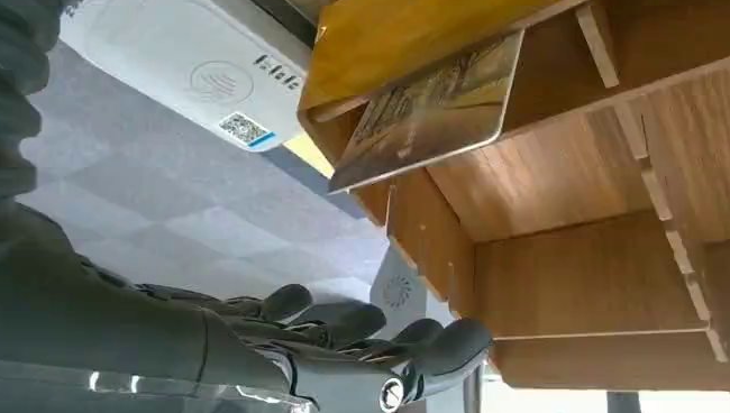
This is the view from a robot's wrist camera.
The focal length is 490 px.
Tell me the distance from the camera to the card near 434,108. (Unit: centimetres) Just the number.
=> 13.3
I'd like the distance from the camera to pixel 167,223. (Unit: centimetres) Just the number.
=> 250.4
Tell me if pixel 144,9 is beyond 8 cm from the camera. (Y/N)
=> Y.
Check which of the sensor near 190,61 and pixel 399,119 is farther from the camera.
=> sensor near 190,61
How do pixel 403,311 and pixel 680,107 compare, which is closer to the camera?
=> pixel 680,107
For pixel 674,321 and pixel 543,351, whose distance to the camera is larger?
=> pixel 543,351
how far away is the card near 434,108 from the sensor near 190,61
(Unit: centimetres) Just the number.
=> 13.1
